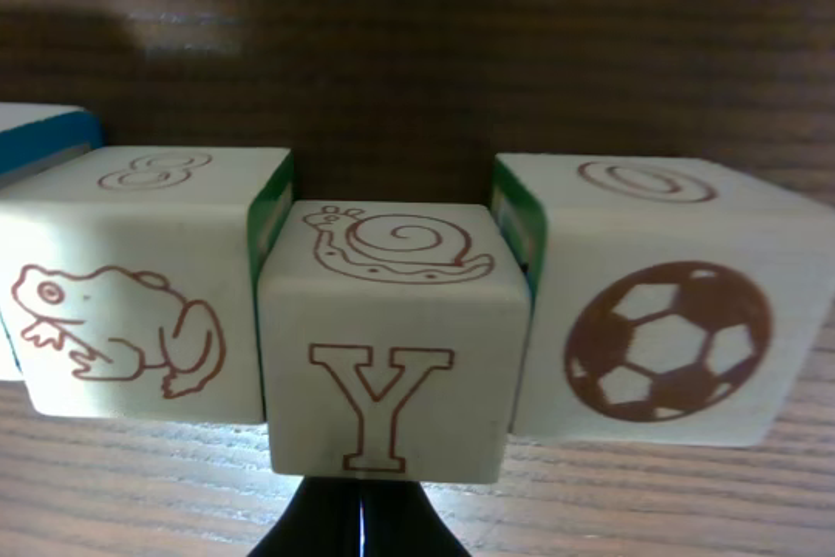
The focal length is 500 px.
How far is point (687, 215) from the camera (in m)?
0.050
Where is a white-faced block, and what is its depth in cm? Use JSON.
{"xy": [684, 257], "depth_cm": 5.0}
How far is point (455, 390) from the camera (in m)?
0.058
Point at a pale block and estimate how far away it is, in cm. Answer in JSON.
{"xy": [395, 308], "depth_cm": 5.4}
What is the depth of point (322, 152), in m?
0.077
